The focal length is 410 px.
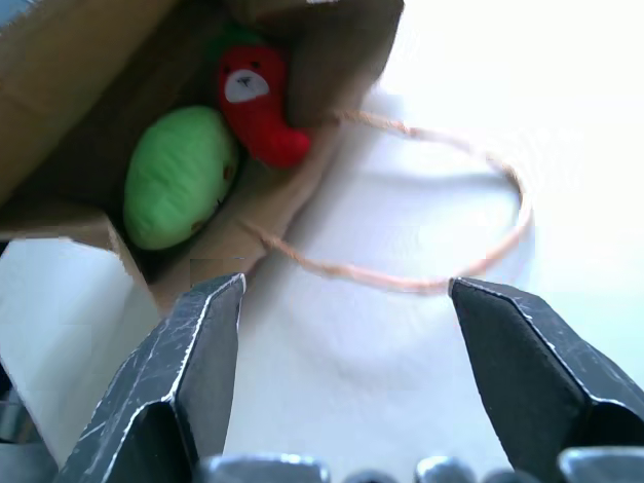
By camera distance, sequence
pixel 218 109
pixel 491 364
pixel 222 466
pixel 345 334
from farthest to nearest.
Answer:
pixel 218 109 → pixel 345 334 → pixel 491 364 → pixel 222 466

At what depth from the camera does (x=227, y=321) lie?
8.2cm

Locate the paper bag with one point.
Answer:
(75,69)

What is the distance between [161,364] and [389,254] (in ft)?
0.425

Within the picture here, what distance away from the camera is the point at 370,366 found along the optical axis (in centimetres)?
15.9

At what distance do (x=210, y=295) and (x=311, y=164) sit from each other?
14.5cm

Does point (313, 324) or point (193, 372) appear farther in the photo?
point (313, 324)

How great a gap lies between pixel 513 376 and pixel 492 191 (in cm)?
10.8

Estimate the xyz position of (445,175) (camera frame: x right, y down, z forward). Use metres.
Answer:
(0.055, -0.029, 0.181)

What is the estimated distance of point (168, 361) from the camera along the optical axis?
62 mm

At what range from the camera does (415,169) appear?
0.190 m

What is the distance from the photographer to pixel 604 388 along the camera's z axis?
5.9 centimetres

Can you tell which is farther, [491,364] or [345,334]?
[345,334]

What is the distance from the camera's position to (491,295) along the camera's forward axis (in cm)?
8.4

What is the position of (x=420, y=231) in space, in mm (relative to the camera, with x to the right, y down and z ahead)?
(43, -4, 176)

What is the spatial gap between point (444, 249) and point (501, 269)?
24 millimetres

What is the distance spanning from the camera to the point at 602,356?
65 millimetres

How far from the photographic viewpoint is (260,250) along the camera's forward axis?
0.201m
